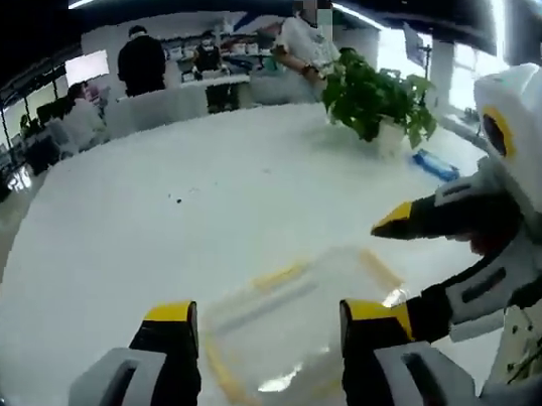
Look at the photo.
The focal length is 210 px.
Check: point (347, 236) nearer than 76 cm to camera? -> yes
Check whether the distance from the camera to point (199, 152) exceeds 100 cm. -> no
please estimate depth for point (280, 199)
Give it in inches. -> 15.4
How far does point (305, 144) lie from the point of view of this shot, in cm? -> 61.2
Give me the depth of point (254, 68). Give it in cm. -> 438.6
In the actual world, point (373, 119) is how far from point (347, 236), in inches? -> 14.9
